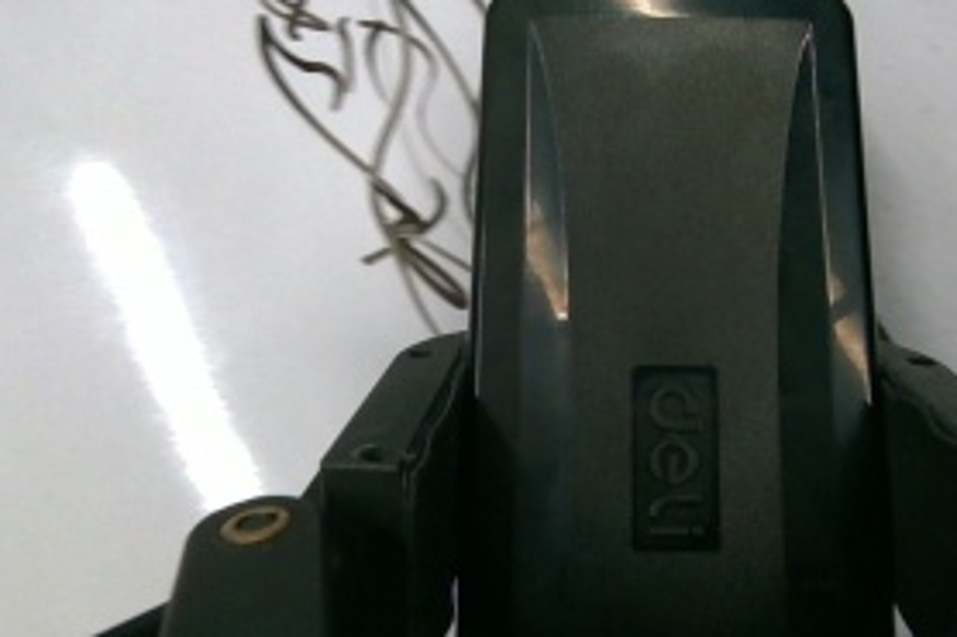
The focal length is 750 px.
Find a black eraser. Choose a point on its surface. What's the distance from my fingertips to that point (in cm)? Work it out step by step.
Where the fingertips would meet: pixel (643, 377), depth ~ 11.2 cm
Black eraser: pixel (666, 370), depth ~ 7.7 cm
Ahead = object depth - fingertip depth = 7.7 - 11.2 = -3.5 cm
Right of the fingertips ~ 0.0 cm
Down from the fingertips ~ -0.3 cm
Total distance = sqrt(ahead**2 + right**2 + down**2) = sqrt((-3.5)**2 + 0.0**2 + (-0.3)**2) = 3.5 cm
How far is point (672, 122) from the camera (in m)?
0.081
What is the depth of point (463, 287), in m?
0.120
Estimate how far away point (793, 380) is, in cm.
7.6
